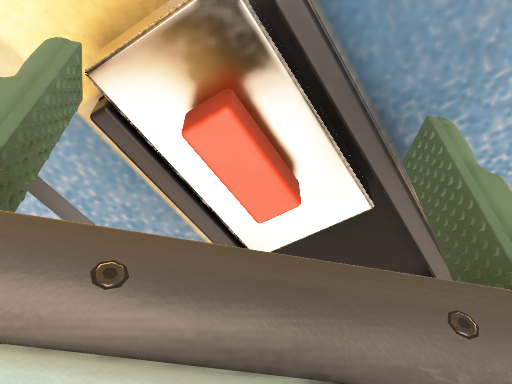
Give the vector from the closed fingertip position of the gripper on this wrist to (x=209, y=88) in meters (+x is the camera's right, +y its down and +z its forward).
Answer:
(-0.016, -0.008, 0.006)

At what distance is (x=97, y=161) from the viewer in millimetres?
201

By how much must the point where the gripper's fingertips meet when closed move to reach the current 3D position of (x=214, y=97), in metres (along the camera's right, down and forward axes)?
(-0.014, -0.004, 0.005)

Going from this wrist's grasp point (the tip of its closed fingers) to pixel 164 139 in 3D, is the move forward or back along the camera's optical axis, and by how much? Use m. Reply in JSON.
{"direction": "forward", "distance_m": 0.020}

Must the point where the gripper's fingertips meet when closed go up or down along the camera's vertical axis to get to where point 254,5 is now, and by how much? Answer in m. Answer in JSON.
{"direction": "up", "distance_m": 0.031}

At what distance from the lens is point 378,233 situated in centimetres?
22.7

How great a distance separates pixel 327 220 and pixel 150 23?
10.5 centimetres

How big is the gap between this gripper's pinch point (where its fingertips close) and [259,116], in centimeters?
1.3

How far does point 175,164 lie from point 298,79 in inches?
2.25

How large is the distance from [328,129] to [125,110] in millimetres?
74

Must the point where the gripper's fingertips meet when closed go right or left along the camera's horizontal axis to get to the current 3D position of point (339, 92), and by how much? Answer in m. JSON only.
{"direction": "right", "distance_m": 0.030}

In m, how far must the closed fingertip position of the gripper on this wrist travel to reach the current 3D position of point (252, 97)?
0.010

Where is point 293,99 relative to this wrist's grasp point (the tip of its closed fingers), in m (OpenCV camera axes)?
(0.013, -0.004, 0.009)

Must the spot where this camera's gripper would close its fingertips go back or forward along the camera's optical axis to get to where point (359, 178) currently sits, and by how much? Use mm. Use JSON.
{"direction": "forward", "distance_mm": 36}

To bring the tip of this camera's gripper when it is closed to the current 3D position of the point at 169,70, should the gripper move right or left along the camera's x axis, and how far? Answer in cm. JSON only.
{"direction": "left", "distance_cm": 2.9}

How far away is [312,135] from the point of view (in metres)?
0.169

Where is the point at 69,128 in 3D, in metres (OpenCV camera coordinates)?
(-0.077, -0.026, 0.190)

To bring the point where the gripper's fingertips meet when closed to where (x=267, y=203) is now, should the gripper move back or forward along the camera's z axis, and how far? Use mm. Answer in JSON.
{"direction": "forward", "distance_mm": 20}

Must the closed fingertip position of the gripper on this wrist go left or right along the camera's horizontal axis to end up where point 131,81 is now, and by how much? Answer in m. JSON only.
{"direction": "left", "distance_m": 0.043}

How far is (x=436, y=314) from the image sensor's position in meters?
0.067
